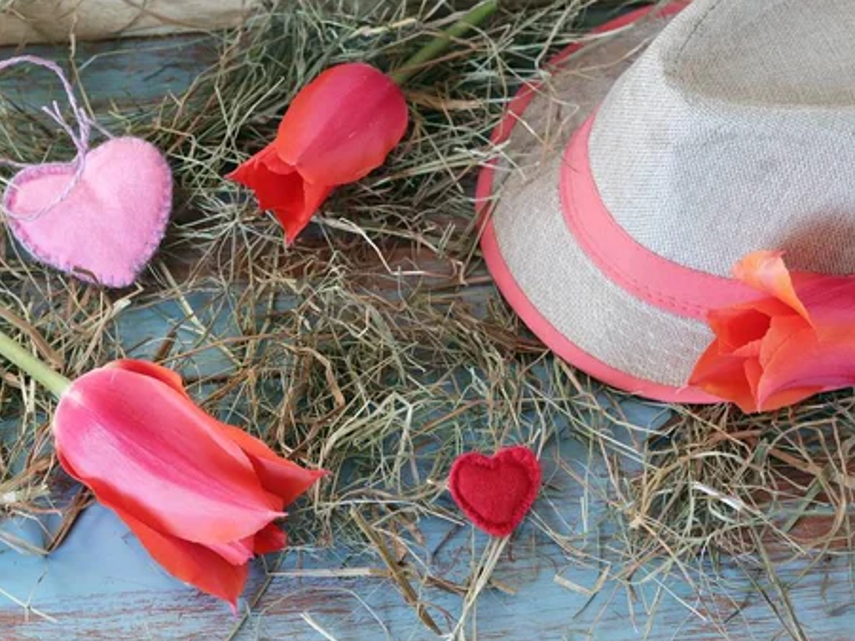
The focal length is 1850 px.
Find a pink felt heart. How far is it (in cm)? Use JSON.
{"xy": [95, 211], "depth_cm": 63.4}
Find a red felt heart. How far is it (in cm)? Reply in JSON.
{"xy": [495, 488], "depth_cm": 60.6}
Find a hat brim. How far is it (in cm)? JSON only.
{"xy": [556, 251], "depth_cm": 62.3}
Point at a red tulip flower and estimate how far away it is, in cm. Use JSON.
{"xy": [167, 465], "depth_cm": 57.1}
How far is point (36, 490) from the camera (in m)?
0.608
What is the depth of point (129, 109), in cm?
68.1
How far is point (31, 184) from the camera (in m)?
0.636
